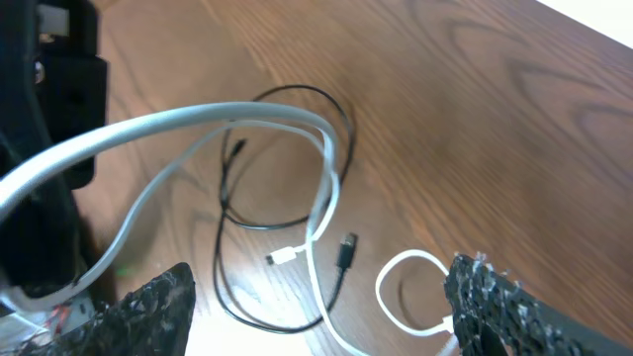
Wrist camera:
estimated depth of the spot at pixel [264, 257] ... 0.41 meters
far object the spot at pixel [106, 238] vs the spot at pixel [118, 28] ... the spot at pixel [118, 28]
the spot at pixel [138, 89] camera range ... 0.59 meters
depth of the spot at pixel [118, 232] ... 0.49 meters
